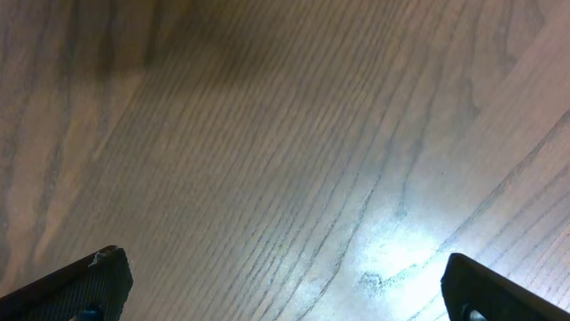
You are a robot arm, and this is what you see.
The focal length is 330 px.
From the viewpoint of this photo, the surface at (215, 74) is 18.9 cm away.
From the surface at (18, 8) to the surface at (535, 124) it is 31.1 cm.
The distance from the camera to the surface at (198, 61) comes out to 18.7 cm.
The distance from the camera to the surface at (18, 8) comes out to 17.7 cm.
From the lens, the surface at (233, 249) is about 21.1 cm away.
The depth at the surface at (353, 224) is 21.2 cm.
